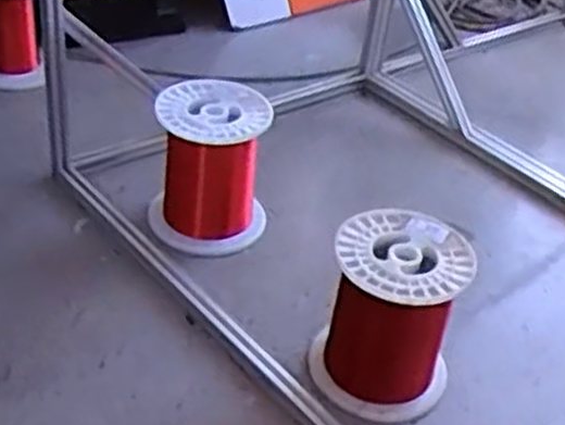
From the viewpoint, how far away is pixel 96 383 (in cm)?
122.4

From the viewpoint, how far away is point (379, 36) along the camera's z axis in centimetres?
204.6

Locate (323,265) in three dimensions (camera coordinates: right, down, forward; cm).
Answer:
(6.9, 9.0, 144.3)

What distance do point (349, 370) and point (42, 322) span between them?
0.475m

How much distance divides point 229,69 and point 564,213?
873mm

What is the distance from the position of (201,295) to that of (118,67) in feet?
1.968

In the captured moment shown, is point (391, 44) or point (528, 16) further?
point (528, 16)

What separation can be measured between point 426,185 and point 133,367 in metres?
0.809

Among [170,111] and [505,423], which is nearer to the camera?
[505,423]

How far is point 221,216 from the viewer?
146.1 cm

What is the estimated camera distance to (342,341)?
120.6cm

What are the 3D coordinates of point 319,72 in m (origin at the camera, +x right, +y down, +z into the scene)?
(0.090, -0.335, 2.073)

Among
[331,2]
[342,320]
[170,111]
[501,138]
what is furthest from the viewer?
[331,2]

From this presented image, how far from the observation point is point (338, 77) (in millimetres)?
2065

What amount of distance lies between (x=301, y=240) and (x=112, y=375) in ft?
1.346

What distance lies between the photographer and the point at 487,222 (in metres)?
1.668

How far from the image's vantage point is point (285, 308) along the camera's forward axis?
1.429 meters

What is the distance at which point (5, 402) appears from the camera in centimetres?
119.0

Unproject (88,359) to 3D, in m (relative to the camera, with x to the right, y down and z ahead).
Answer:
(-0.282, 0.213, 1.242)

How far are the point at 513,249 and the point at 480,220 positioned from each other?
9.7 cm

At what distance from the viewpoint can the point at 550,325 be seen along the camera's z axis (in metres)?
1.444

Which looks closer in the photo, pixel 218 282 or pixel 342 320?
pixel 342 320

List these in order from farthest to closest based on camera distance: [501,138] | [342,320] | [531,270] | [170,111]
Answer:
[501,138] → [531,270] → [170,111] → [342,320]
